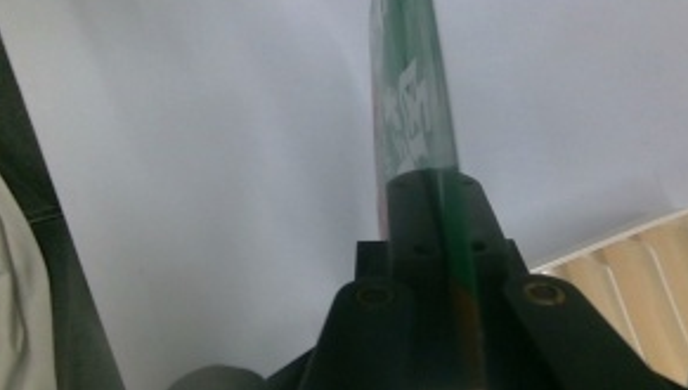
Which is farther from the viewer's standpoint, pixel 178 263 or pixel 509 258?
pixel 178 263

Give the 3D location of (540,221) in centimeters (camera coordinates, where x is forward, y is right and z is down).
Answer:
(31.7, 12.5, 1.7)

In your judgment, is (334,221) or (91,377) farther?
(91,377)

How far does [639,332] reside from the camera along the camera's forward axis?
28.1cm

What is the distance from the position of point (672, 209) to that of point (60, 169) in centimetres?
39.8

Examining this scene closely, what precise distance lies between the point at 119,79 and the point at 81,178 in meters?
0.070

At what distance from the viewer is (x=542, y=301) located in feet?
0.233

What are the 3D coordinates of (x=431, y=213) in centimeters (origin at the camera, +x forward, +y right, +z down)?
(9.5, 1.6, 0.4)

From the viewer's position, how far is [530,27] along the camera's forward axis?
1.038 feet

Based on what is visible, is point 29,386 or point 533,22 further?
point 29,386

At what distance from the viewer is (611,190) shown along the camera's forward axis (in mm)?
312

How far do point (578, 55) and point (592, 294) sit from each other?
0.487 ft

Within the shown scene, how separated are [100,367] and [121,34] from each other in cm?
28.2

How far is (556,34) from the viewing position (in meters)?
0.314

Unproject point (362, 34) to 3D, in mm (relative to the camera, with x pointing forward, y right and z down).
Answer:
(329, 13, -104)

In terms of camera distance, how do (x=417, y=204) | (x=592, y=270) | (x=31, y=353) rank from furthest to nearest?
1. (x=31, y=353)
2. (x=592, y=270)
3. (x=417, y=204)

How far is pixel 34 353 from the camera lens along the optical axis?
456 millimetres

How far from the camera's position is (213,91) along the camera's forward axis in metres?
0.341

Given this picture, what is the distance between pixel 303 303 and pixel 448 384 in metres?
0.262

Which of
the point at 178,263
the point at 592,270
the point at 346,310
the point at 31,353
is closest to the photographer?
the point at 346,310

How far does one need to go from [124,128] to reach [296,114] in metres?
0.115

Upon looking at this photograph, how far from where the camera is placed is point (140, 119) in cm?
34.7

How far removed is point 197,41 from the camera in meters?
0.342
